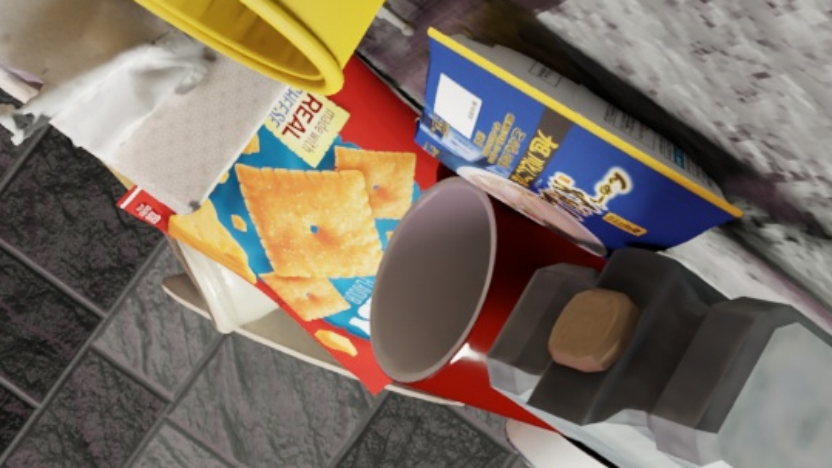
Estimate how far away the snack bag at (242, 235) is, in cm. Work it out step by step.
Edges: (261, 125), (382, 389)
True span ~ 11.9 cm
Span in pixels = sqrt((382 - 261)**2 + (389 - 125)**2) = 290 px
Focal length ~ 1420 px
Depth = focal length * true span / span in pixels = 1420 * 11.9 / 290 = 58.3 cm
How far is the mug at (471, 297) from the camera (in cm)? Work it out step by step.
Edges: (481, 189), (415, 390)
True span ~ 7.5 cm
Span in pixels = sqrt((481 - 415)**2 + (390 - 189)**2) = 212 px
Depth = focal length * true span / span in pixels = 1420 * 7.5 / 212 = 50.2 cm
